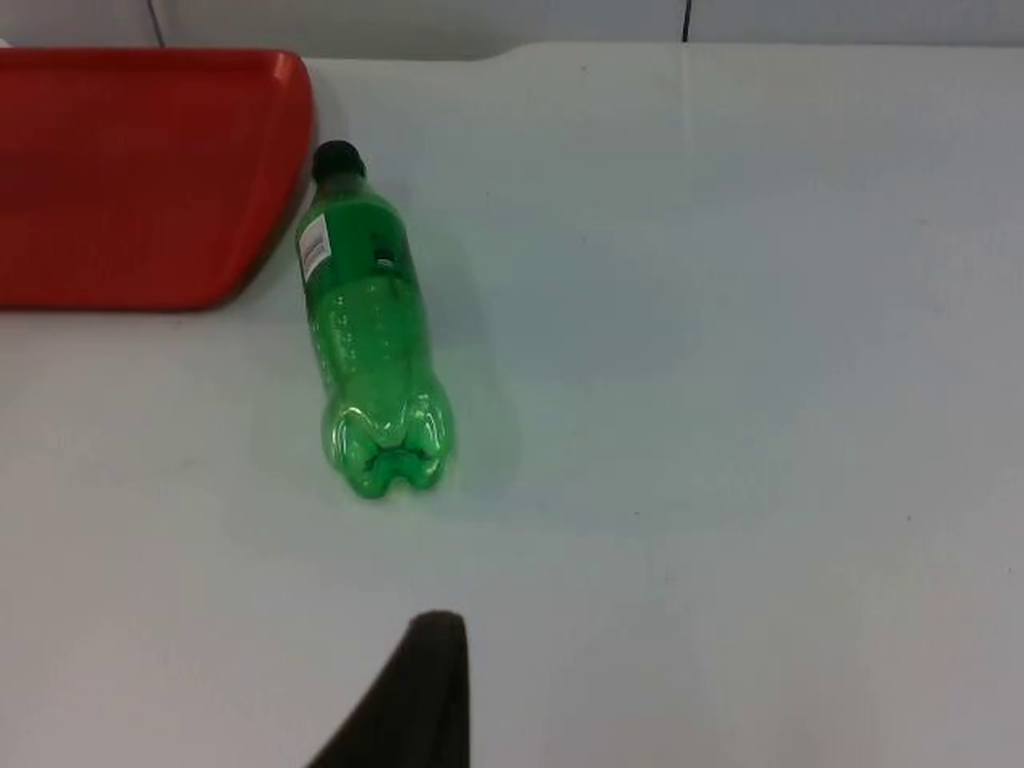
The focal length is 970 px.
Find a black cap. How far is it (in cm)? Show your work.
Position in the image: (336, 156)
Opposite edges: (312, 164), (360, 157)
Size in pixels = √((360 − 312)² + (164 − 157)²) = 49 px
Physical size ≈ 2.8 cm
Depth = focal length × physical size / size in pixels = 970 × 2.8 / 49 = 55.4 cm
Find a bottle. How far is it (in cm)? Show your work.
Position in the image: (386, 428)
Opposite edges: (311, 324), (424, 309)
Size in pixels = √((424 − 311)² + (324 − 309)²) = 114 px
Physical size ≈ 5.7 cm
Depth = focal length × physical size / size in pixels = 970 × 5.7 / 114 = 48.5 cm
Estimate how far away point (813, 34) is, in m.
0.730
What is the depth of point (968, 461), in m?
0.484
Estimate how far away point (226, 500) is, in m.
0.477
